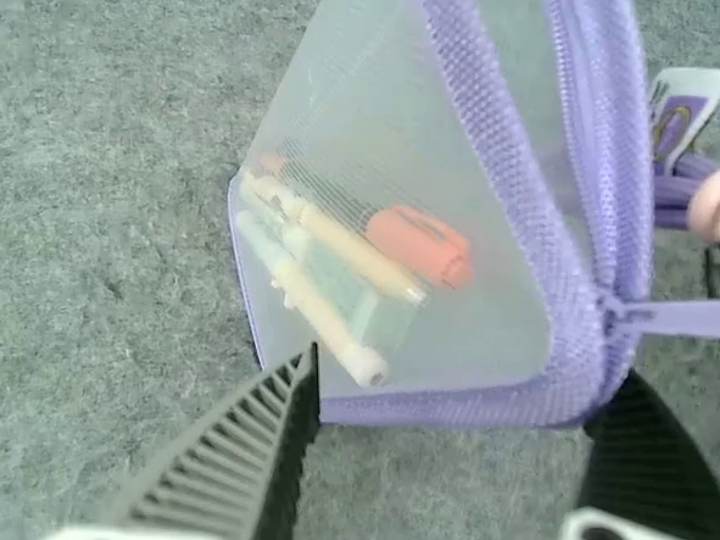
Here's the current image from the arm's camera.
Am I right that the point at (x=300, y=445) is closer to the camera than the point at (x=196, y=134), or not? True or false?
Answer: true
Find the distance between the point at (x=169, y=372) and the camera. Give it in m.
Answer: 0.27
Depth to the point at (x=99, y=417), please. Give it in m.
Answer: 0.26
How far is the point at (x=29, y=267) from where the picture was taken (m)?
Answer: 0.26
